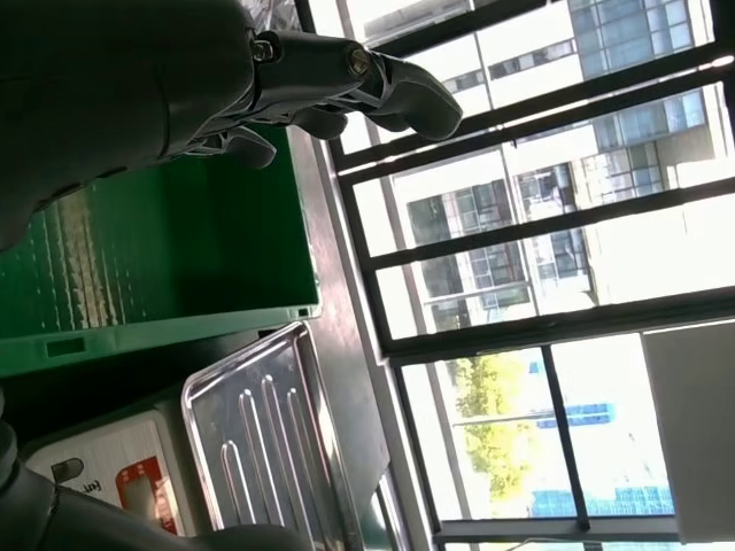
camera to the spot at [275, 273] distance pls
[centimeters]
51.8 cm
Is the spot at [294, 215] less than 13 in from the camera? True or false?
false
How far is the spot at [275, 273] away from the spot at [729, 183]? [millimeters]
3095 mm
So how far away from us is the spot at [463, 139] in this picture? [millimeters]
3113 mm
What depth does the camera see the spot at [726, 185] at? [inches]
110.6 in
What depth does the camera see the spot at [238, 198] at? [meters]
0.538 m
